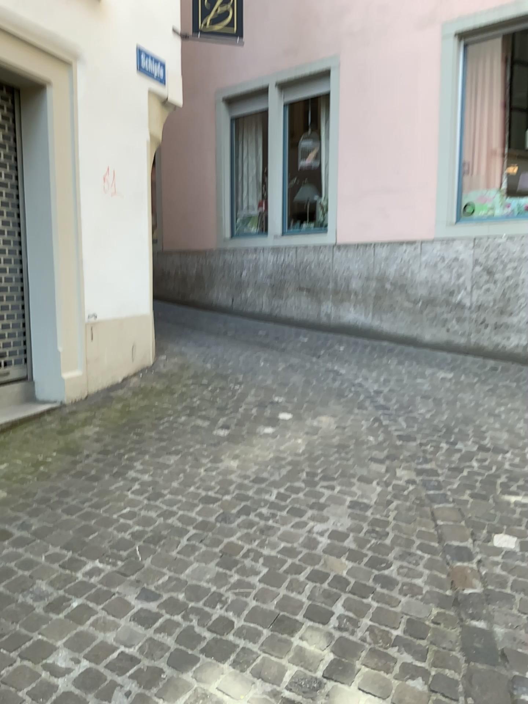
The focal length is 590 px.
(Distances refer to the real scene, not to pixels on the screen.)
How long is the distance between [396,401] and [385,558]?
7.33ft

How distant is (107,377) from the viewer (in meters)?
4.85

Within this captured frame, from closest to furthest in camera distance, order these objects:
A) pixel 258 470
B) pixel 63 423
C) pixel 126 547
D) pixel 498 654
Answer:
1. pixel 498 654
2. pixel 126 547
3. pixel 258 470
4. pixel 63 423

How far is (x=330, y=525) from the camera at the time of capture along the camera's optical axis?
263cm

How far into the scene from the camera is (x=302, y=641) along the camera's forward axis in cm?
191

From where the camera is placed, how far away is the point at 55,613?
6.71 feet

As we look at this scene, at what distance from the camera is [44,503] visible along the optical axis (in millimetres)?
2824

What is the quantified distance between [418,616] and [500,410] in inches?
101

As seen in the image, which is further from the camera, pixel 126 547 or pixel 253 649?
pixel 126 547

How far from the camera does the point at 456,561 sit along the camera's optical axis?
2355 mm

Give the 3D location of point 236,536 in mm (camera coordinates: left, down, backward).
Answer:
(123, 804, -2531)

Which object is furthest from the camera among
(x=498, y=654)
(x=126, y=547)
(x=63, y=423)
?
(x=63, y=423)

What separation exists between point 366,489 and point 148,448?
1.32 meters

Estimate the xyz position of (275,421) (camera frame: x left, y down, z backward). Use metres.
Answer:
(-0.07, 0.49, -4.02)

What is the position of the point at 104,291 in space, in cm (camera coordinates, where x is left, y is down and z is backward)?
(136, -49, -496)

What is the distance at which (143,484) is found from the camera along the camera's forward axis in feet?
9.94

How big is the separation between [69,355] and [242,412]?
1.43m

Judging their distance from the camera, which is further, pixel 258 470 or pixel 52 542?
pixel 258 470

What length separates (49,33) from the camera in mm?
3959

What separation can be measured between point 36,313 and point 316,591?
3169 millimetres

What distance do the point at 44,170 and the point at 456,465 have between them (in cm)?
346

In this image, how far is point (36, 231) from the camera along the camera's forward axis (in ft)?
14.2

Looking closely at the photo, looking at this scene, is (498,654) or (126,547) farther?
(126,547)
